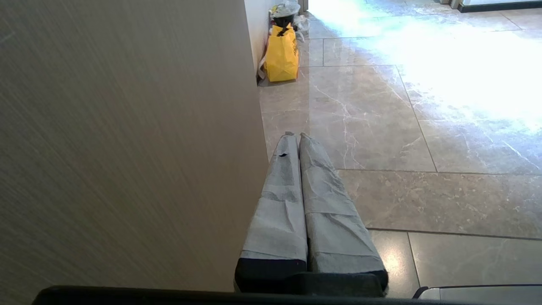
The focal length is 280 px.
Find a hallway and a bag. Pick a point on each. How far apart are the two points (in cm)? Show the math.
Hallway: pixel (413, 94), depth ≈ 135.3 cm
Bag: pixel (281, 65), depth ≈ 145.2 cm
Difference across the image ≈ 66.8 cm
Depth difference = 145.2 − 135.3 = 9.9 cm
Distance = √(difference across the image² + depth difference²) = √(66.8² + 9.9²) = 67.5 cm
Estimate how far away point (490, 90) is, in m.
1.318
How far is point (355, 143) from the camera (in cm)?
114.2
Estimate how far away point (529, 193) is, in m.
0.896
